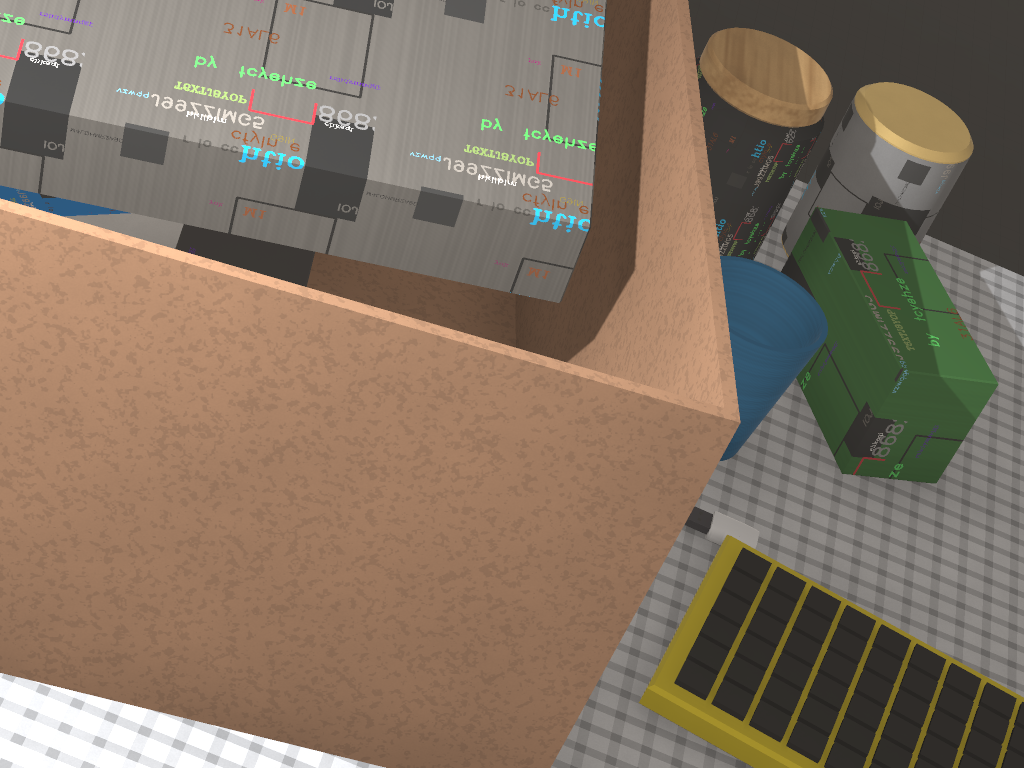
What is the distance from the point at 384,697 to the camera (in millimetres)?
977

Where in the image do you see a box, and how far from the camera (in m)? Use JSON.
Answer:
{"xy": [886, 349], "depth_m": 1.251}

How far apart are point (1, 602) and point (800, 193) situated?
2.277 feet

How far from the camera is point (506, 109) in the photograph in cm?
105.4

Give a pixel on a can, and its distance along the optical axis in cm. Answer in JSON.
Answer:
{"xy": [887, 160], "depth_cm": 135.5}

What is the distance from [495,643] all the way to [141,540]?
5.74 inches

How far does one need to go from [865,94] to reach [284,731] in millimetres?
573

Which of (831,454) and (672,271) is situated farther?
(831,454)

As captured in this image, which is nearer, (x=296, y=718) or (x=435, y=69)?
(x=296, y=718)

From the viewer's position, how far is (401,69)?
1054mm

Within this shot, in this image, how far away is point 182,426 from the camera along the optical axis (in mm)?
889

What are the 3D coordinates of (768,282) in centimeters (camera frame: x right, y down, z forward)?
(13.2, -5.2, 124.5)

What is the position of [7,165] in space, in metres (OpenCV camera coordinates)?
(-0.213, -0.092, 1.020)

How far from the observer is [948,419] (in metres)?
1.269

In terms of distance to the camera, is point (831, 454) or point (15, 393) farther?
point (831, 454)

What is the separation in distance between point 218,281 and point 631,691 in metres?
0.338

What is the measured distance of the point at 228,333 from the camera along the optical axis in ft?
2.829

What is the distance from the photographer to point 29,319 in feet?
2.815

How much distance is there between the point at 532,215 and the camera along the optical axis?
1.021 metres
